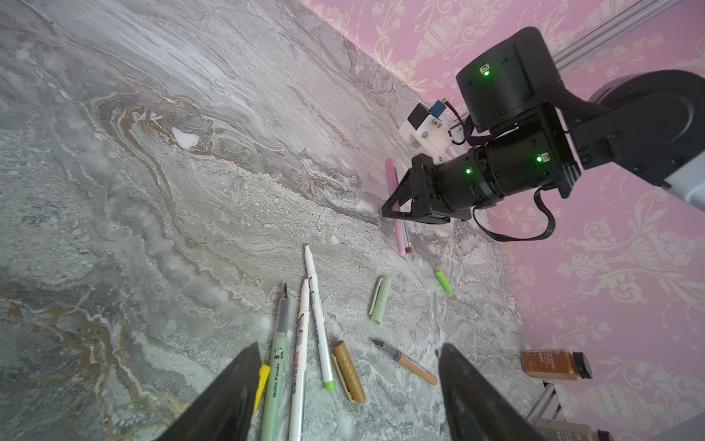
To switch this shot from landscape to portrait, suppose you rotate it a quarter turn to the right, clockwise. Would the lime cap seen at column 443, row 280 then sit below or above the pale green pen seen at column 278, row 355? below
If the tan cap seen at column 349, row 372 gets picked up only if it is not farther from the camera than the lime cap seen at column 443, row 280, does the tan cap seen at column 349, row 372 get picked up? yes
To separate the tan pen seen at column 408, row 363 from the pale green pen seen at column 278, row 355 by inserting the gripper between them, on which side of the pale green pen seen at column 278, row 355 does it enter in the image, right or left? right
